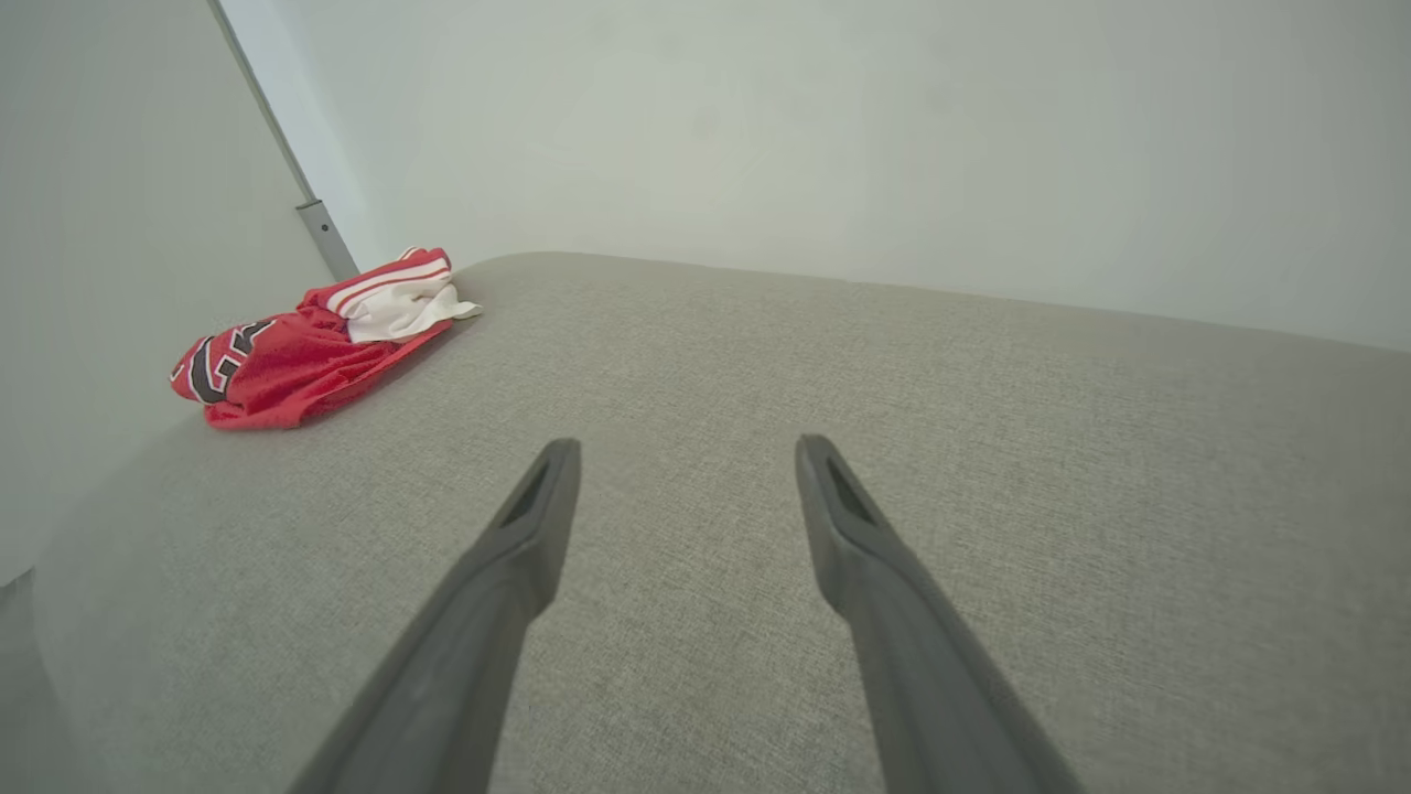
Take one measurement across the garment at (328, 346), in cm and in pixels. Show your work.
Physical size ≈ 20.0 cm
Edges: (202, 403), (455, 290)
Size in pixels = √((455 - 202)² + (403 - 290)²) = 277 px
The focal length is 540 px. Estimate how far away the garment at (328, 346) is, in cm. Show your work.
Distance from the camera = focal length · physical size / size in pixels = 540 · 20.0 / 277 = 39.0 cm
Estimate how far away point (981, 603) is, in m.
0.18
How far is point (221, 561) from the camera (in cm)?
27.7
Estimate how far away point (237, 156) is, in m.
0.83
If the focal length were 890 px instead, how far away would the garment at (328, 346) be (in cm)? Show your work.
Distance from the camera = focal length · physical size / size in pixels = 890 · 20.0 / 277 = 64.3 cm
